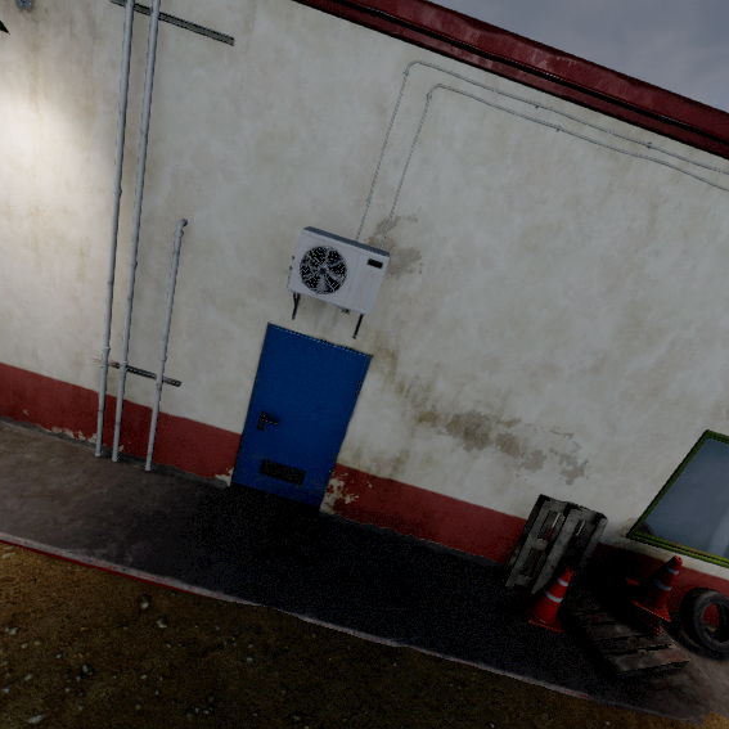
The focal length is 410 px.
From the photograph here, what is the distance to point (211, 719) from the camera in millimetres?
2965

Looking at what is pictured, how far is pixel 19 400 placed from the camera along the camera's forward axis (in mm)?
4724

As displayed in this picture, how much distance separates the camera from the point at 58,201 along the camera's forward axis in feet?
12.7

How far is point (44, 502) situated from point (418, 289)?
14.0 feet

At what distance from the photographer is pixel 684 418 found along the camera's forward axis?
4.37m

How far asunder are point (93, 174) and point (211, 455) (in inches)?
123

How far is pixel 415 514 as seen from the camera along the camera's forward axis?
5.03 meters

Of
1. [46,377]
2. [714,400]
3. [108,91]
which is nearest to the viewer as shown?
[108,91]

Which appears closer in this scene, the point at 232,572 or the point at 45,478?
the point at 232,572

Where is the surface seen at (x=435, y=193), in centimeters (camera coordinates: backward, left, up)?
(-370, -63, 152)

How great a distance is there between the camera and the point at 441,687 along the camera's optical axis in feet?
12.0

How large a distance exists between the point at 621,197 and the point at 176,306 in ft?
14.1

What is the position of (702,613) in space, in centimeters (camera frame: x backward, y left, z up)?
(-496, -407, -301)

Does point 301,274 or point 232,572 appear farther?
point 232,572

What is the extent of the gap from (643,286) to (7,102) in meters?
5.96

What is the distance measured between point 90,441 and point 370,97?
481 cm

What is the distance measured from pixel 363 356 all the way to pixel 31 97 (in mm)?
3738

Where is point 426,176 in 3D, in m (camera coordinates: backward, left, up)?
(-3.65, -0.54, 1.65)

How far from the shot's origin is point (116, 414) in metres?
4.58

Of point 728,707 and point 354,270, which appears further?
point 728,707

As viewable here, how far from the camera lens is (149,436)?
4674mm

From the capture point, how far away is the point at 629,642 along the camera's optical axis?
15.0 ft

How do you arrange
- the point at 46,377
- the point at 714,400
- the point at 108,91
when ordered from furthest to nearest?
the point at 46,377 → the point at 714,400 → the point at 108,91
